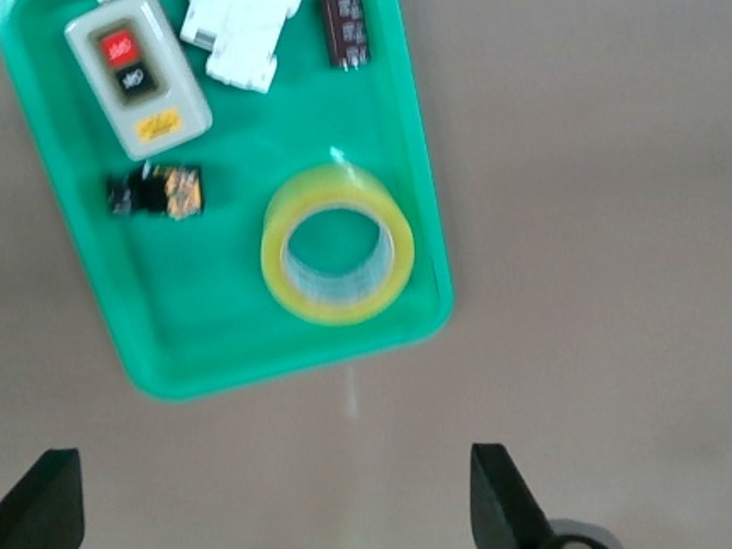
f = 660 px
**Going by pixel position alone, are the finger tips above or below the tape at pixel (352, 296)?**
below

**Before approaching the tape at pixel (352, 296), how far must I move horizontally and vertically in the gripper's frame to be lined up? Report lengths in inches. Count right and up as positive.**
(+1.3, -1.3)

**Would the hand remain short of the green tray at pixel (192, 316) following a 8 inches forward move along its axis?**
yep

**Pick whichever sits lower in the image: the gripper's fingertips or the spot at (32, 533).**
the spot at (32, 533)

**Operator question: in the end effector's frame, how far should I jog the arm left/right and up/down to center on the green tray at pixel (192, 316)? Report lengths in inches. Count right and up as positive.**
(-3.7, -2.3)

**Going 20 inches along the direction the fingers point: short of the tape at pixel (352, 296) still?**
nope

